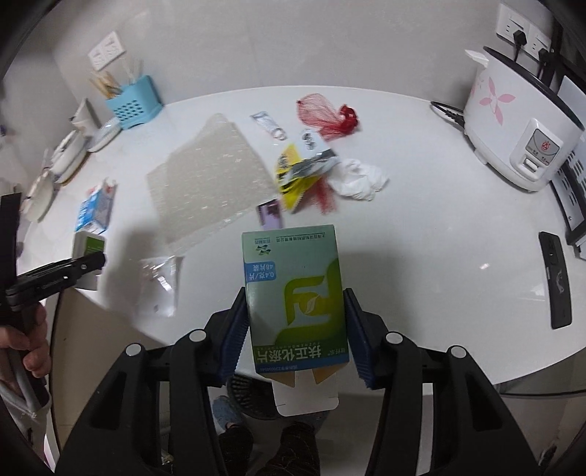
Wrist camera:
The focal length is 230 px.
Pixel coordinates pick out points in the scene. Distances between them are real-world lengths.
The straight-line distance between point [463, 177] and point [136, 325] is twenty inches.
The distance between the lens and point [463, 177] is eleven inches.
The camera's distance to point [392, 85] comes out to fifteen inches.
distance from point [392, 85] to point [455, 227] is roughly fourteen inches
Measured point to point, point [132, 301] and point [270, 139] are thirteen inches apart.
